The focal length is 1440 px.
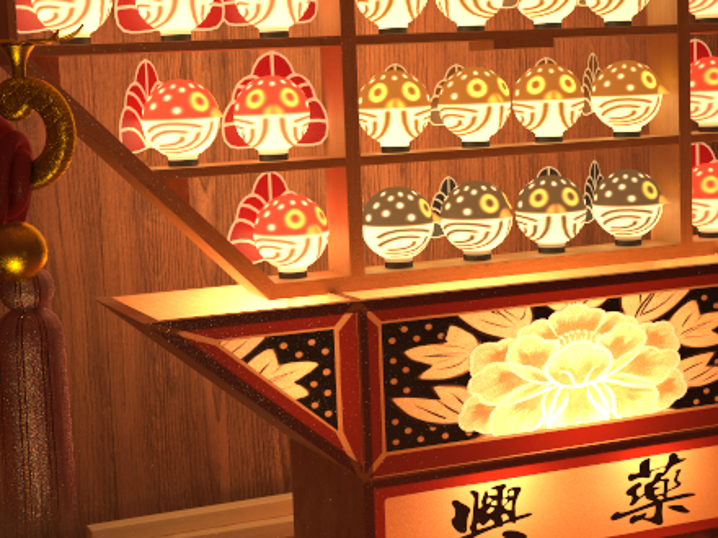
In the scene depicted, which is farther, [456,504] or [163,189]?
[456,504]

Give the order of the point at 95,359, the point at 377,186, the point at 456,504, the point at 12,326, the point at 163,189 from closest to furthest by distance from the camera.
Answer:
1. the point at 12,326
2. the point at 163,189
3. the point at 456,504
4. the point at 95,359
5. the point at 377,186

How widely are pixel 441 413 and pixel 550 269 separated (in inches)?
15.8

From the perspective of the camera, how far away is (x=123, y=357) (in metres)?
3.14

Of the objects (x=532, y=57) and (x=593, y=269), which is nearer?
(x=593, y=269)

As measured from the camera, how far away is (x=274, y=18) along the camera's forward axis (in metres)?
2.55

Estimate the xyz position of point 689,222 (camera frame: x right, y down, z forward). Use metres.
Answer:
(0.67, -0.09, 2.96)

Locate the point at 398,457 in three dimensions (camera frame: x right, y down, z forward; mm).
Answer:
(70, 336, 2594)

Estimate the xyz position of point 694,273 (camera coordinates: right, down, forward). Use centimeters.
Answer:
(64, 1, 282)

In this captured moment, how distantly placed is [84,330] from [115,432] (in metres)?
0.24

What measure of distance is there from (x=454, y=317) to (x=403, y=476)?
0.99 feet

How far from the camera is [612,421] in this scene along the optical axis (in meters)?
2.78

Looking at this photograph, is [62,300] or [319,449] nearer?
[319,449]

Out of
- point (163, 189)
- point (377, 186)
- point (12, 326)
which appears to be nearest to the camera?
point (12, 326)

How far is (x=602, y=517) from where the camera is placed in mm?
2790

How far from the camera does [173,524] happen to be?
10.2 feet

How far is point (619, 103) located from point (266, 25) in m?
0.75

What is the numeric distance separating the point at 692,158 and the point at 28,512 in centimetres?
213

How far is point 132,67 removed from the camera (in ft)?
10.1

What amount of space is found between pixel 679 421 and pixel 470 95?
754 mm

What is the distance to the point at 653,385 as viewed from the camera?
9.21 ft

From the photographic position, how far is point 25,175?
48.8 inches

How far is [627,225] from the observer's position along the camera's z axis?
2911 mm
